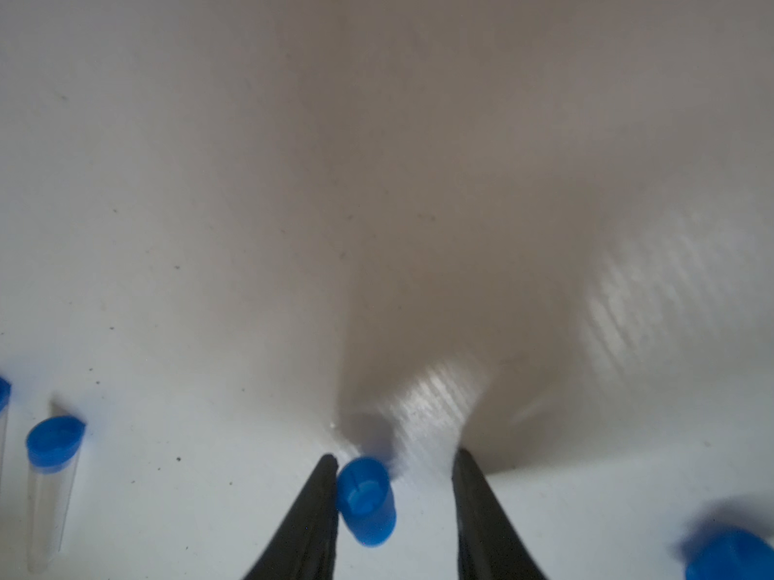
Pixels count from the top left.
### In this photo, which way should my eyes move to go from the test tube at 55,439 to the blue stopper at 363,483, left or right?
Right.

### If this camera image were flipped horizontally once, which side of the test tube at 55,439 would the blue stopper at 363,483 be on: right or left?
Left.

